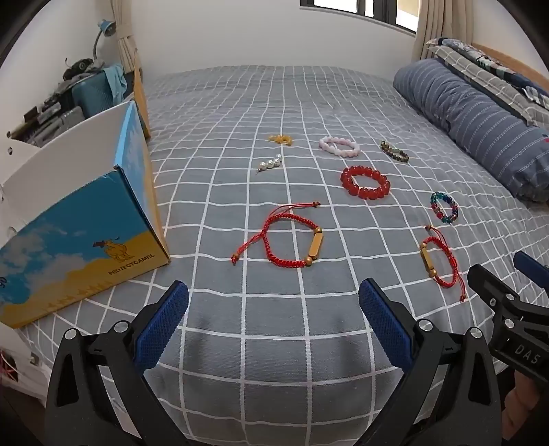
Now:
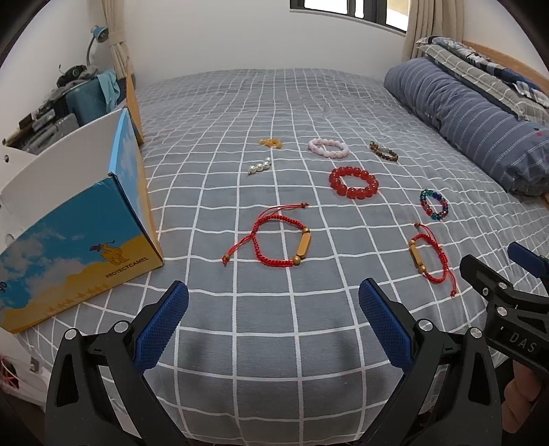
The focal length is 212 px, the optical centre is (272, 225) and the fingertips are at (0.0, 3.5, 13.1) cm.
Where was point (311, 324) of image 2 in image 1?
[322, 327]
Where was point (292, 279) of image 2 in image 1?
[304, 280]
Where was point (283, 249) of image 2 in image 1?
[294, 249]
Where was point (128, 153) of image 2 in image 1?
[135, 146]
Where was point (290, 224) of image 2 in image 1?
[301, 223]
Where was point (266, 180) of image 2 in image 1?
[276, 178]
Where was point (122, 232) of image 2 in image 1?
[127, 228]
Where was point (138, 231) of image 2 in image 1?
[144, 227]
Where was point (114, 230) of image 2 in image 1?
[118, 226]
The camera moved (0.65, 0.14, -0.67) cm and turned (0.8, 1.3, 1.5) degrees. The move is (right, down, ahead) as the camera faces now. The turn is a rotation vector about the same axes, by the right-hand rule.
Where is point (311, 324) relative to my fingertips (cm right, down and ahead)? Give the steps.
Same point in image 1: (322, 327)
Lens distortion: too large to triangulate
Depth by eye ≈ 15.4 cm
Right of the camera ≈ 3.1 cm
Down from the camera ≈ 8.0 cm
From the fingertips = (right, down, depth) − fingertips = (3.1, 8.0, 15.4) − (0.0, 3.5, 13.1) = (3.1, 4.5, 2.3) cm
Between the fingers? no
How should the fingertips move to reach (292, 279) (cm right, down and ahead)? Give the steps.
Same point in image 1: (304, 280)
Lens distortion: small
With the camera's turn undone = (304, 280) rotated by (-0.8, -1.3, -1.5) degrees = (301, 282)
Disparity in x = 301 − 292 = 9 px, too small to triangulate
Depth by eye ≈ 18.7 cm
Right of the camera = (x − centre x) × depth ÷ focal length = (292 − 272) × 18.7 ÷ 212 = 1.8 cm
Down from the camera = (y − centre y) × depth ÷ focal length = (279 − 225) × 18.7 ÷ 212 = 4.8 cm
From the fingertips = (right, down, depth) − fingertips = (1.8, 4.8, 18.7) − (0.0, 3.5, 13.1) = (1.8, 1.3, 5.6) cm
Between the fingers? no
